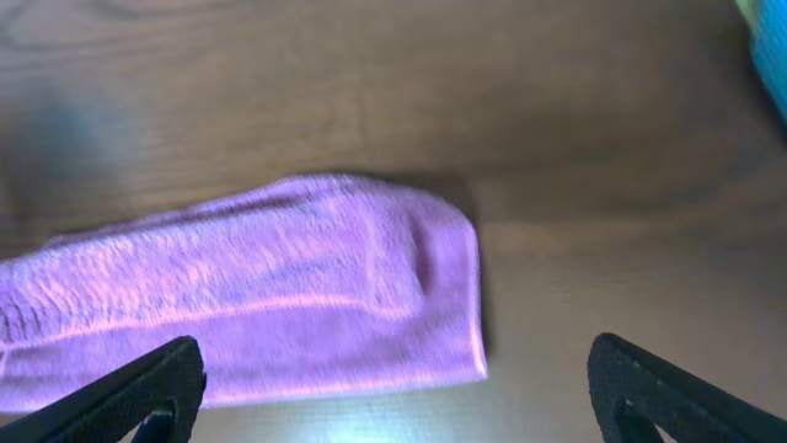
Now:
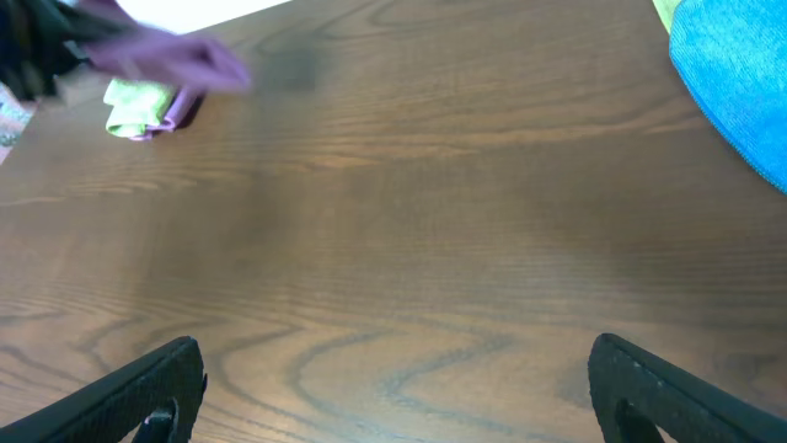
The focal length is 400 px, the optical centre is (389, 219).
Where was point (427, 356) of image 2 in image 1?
out of view
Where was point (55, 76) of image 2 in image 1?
out of view
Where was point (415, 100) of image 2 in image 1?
[291, 153]
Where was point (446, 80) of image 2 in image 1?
[343, 111]
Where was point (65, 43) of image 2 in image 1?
out of view
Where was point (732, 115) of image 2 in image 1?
out of view
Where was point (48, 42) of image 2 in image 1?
out of view
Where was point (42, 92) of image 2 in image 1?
out of view
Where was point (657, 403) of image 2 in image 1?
on the gripper
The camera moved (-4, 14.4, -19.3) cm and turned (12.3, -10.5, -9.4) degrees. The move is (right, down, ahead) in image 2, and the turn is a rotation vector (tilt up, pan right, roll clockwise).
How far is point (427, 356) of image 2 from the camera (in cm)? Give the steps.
Match in image 1: out of view, so can't triangulate
Estimated depth ≈ 32.6 cm
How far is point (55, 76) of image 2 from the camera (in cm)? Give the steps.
Match in image 1: out of view, so can't triangulate
Estimated depth ≈ 32.4 cm
